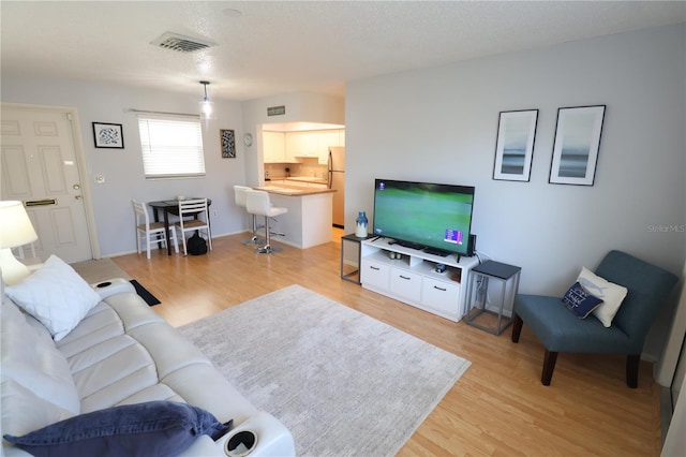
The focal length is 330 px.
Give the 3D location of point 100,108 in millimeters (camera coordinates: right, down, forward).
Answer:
(-3341, -1644, 4527)

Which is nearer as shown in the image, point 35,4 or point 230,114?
point 35,4

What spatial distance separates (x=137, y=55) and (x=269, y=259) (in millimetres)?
2914

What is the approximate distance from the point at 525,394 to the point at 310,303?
2.08m

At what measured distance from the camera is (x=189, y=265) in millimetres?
4645

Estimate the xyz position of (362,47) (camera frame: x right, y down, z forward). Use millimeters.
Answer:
(170, -1546, 2816)

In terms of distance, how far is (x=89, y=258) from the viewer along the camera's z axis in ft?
15.7

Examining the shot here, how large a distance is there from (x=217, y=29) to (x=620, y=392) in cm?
385

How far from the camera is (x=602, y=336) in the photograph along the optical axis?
87.2 inches

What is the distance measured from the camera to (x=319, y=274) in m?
4.38

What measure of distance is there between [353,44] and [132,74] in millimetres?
2839

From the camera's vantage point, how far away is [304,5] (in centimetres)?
203

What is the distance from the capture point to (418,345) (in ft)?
9.11

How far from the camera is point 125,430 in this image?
995mm

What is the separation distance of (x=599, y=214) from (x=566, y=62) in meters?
1.25

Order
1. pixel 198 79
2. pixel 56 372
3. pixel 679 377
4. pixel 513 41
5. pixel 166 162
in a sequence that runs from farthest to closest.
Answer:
pixel 166 162 → pixel 198 79 → pixel 513 41 → pixel 679 377 → pixel 56 372

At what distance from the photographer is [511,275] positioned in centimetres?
286

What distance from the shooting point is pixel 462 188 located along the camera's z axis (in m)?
3.08

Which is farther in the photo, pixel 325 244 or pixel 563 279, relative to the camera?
pixel 325 244

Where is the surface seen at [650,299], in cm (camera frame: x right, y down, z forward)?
(201, 47, 216)

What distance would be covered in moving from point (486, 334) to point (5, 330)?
3228mm

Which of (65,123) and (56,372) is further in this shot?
(65,123)

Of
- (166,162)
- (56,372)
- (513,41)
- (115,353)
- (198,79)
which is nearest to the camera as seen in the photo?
(56,372)
